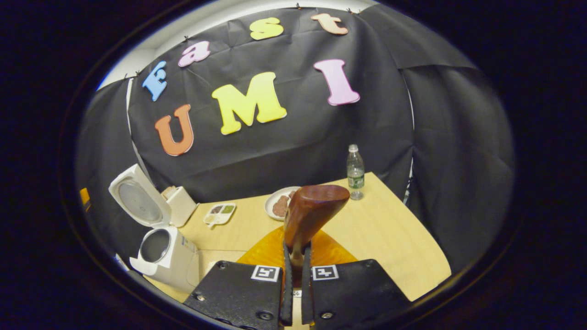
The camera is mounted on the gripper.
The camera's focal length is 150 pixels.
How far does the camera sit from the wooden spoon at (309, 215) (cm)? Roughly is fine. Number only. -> 8
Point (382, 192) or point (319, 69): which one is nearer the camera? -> point (382, 192)
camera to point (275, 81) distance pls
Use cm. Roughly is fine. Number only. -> 62
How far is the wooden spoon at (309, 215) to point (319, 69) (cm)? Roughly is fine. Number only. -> 79
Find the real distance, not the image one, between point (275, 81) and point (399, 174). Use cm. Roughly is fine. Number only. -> 95
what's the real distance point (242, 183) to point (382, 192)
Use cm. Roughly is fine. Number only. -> 69
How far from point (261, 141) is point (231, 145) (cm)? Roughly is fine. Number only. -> 17
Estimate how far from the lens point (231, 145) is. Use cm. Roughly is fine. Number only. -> 72
